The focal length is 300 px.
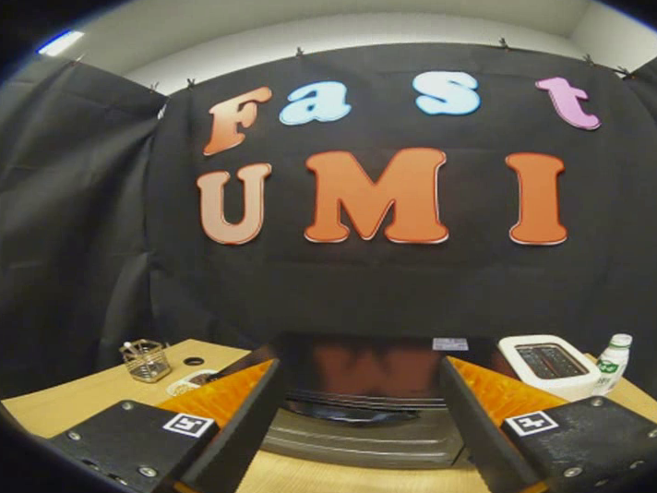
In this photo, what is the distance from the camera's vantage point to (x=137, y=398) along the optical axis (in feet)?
1.615

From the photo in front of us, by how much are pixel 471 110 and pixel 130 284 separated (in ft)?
4.211

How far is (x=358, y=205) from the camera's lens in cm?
77.2

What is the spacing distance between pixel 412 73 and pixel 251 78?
1.784 ft

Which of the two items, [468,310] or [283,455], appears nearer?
[283,455]

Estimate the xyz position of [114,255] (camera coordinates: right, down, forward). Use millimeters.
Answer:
(-794, 24, 908)

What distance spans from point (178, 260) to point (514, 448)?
112.6cm

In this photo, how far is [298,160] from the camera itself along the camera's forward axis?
2.706 ft

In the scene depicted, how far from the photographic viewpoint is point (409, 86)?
0.709 metres

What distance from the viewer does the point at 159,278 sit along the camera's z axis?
1025mm

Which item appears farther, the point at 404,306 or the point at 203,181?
the point at 203,181

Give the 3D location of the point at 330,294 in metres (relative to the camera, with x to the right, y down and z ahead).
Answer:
(0.005, 0.148, 0.816)

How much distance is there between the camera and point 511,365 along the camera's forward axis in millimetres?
338

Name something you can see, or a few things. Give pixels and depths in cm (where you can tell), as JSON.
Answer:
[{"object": "little wire basket", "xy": [146, 360]}, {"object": "white slot toaster", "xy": [551, 366]}, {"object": "toaster oven", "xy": [366, 414], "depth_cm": 26.4}, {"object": "green label", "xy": [613, 362]}]

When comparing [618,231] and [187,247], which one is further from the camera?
[187,247]

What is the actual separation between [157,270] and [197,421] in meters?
1.131

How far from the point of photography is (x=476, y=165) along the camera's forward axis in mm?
665

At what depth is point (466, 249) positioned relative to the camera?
2.258 ft
